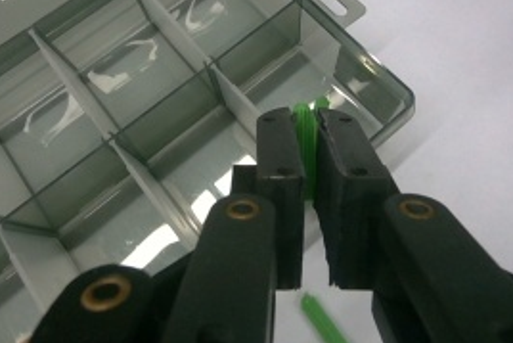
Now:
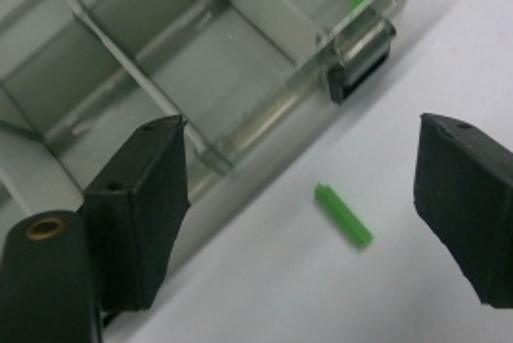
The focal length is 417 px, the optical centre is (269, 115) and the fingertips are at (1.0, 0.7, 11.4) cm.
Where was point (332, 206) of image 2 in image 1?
[315, 316]
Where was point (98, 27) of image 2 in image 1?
[122, 148]
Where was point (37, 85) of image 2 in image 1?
[62, 192]
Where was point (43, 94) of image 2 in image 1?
[65, 196]
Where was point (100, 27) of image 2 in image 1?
[123, 146]
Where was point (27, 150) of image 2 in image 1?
[44, 246]
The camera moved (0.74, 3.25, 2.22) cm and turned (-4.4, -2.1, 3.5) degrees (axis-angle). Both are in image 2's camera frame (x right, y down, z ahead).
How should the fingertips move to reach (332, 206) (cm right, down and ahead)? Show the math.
In image 1: (315, 316)
Lens distortion: small
With the camera's turn undone = (315, 316) rotated by (4.4, 2.1, -3.5) degrees = (340, 275)
Disparity in y = 275 − 206 = 69 px
Pixels from centre = 275 − 115 = 160 px
Depth = (focal length × move down − pixels from centre × move ahead) / disparity = (417 × 3.25 − 160 × 2.22) / 69 = (1355.25 − 355.2) / 69 = 1000.05 / 69 = 14.5 cm
Right of the camera = (x − centre x) × depth / focal length = (332 − 269) × 14.5 / 417 = 2.2 cm
Down from the camera = (y − centre y) × depth / focal length = (206 − 115) × 14.5 / 417 = 3.2 cm
From the fingertips = (right, down, depth) − fingertips = (2.2, 3.2, 14.5) − (1.0, 0.7, 11.4) = (1.2, 2.5, 3.1) cm
Is that point where the fingertips would close? no
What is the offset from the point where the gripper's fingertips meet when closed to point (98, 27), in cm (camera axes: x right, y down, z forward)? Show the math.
In image 1: (122, 148)
Lens distortion: small
With the camera's turn undone = (122, 148) rotated by (4.4, 2.1, -3.5) degrees = (141, 124)
Disparity in y = 124 − 27 = 97 px
Pixels from centre = 124 − 115 = 9 px
Depth = (focal length × move down − pixels from centre × move ahead) / disparity = (417 × 3.25 − 9 × 2.22) / 97 = (1355.25 − 19.98) / 97 = 1335.27 / 97 = 13.8 cm
Right of the camera = (x − centre x) × depth / focal length = (98 − 269) × 13.8 / 417 = -5.7 cm
Down from the camera = (y − centre y) × depth / focal length = (27 − 115) × 13.8 / 417 = -2.9 cm
From the fingertips = (right, down, depth) − fingertips = (-5.7, -2.9, 13.8) − (1.0, 0.7, 11.4) = (-6.7, -3.6, 2.4) cm
Is that point where the fingertips would close? no
